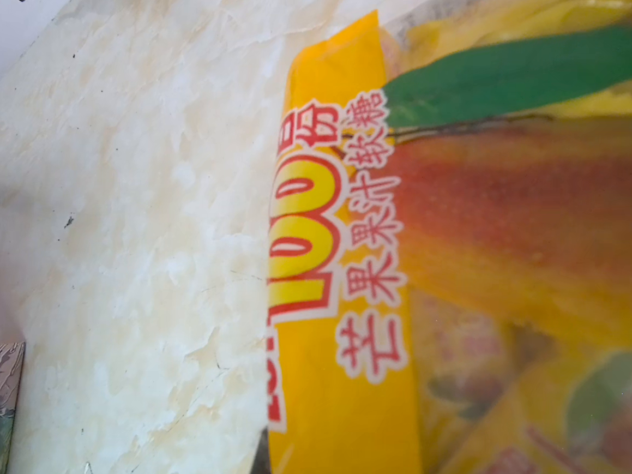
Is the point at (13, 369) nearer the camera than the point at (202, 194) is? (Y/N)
N
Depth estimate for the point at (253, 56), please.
22.7 centimetres
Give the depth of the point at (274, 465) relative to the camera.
7.7 centimetres
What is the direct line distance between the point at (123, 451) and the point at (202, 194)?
14.9 centimetres
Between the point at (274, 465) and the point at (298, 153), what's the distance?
8.7 centimetres
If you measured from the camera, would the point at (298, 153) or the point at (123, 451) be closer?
the point at (298, 153)
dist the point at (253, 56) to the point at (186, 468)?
22.2 centimetres
